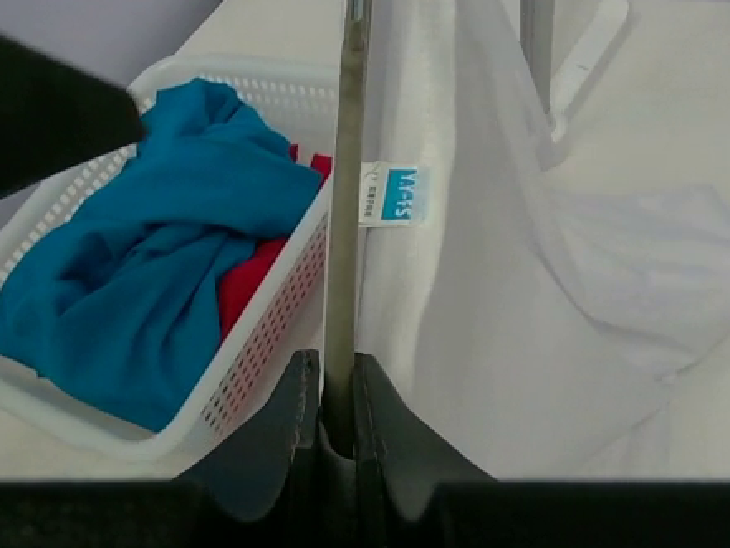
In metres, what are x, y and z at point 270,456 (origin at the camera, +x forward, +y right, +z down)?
(0.087, -0.013, 0.025)

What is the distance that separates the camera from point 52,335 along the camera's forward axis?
1.335 ft

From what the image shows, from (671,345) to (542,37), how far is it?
9.30 inches

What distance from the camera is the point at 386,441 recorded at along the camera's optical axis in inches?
3.70

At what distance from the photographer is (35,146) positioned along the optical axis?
0.171 metres

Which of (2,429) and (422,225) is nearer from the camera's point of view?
(422,225)

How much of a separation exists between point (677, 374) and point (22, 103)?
411mm

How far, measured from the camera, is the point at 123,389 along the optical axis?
1.362 feet

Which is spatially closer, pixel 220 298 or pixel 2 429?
pixel 220 298

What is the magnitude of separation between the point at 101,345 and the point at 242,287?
9.8 cm

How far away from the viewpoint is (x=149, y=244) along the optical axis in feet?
1.390

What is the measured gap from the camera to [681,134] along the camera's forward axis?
545mm

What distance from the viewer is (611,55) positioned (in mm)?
616

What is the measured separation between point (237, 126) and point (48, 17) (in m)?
0.380

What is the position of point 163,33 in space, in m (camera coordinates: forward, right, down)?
(0.838, -0.263, -0.312)

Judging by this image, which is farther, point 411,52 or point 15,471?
point 15,471

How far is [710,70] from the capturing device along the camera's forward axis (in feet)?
1.900

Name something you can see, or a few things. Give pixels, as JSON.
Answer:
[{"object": "hanger bar", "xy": [350, 214]}, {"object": "t-shirt", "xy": [504, 282]}]
